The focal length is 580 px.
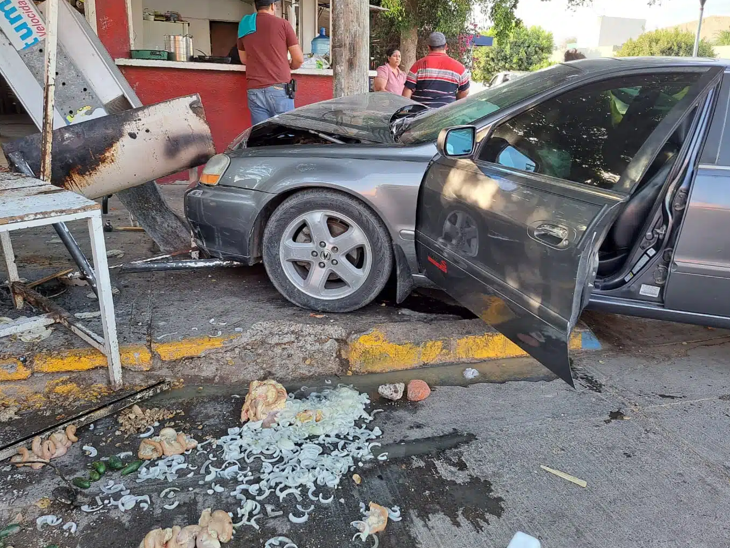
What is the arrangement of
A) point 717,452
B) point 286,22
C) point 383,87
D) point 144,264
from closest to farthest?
point 717,452, point 144,264, point 286,22, point 383,87

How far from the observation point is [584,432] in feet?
9.18

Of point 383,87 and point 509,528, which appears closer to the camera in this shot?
point 509,528

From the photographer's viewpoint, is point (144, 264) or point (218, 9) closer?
point (144, 264)

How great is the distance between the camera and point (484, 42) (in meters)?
20.6

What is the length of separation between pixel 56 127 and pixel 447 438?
3.68 meters

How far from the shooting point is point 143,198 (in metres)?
4.70

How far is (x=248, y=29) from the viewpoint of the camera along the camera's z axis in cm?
600

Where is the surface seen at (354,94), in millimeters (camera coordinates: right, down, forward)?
(-99, -1666, 5331)

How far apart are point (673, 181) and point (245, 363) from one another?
8.04 ft

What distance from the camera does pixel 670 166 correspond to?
2887mm

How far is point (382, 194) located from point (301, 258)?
25.4 inches

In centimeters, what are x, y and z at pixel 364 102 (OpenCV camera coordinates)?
(0, -134, 449)

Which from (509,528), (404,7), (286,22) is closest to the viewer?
(509,528)

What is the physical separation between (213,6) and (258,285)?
40.9ft

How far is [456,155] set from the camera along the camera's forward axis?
298cm

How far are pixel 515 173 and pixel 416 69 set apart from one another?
4.64 m

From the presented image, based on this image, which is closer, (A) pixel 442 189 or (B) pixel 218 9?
(A) pixel 442 189

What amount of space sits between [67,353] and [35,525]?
3.64 feet

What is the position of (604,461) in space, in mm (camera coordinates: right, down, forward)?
(1064, 834, 2579)

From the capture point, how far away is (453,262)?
3.00 m

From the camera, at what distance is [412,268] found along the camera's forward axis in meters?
3.39

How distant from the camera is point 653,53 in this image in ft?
121
